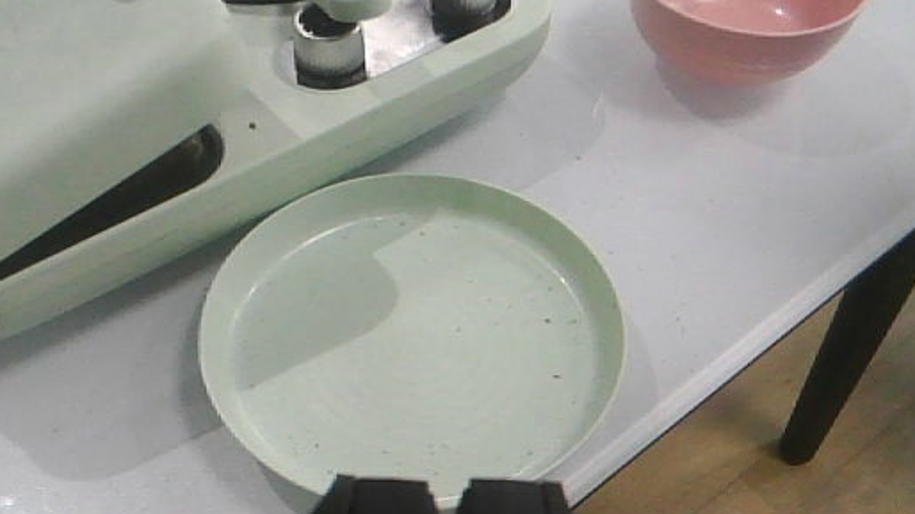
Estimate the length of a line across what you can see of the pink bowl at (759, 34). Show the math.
Real span ≈ 11.0 cm
Edges: (636, 20), (851, 20)
Apparent span = 851 - 636 = 215 px
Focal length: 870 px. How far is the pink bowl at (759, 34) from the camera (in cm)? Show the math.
Distance = focal length * real span / apparent span = 870 * 11.0 / 215 = 44.5 cm
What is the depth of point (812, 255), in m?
0.441
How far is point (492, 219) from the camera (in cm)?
43.4
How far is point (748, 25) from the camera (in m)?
0.536
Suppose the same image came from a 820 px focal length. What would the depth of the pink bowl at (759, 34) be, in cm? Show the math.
Distance = focal length * real span / apparent span = 820 * 11.0 / 215 = 42.0 cm
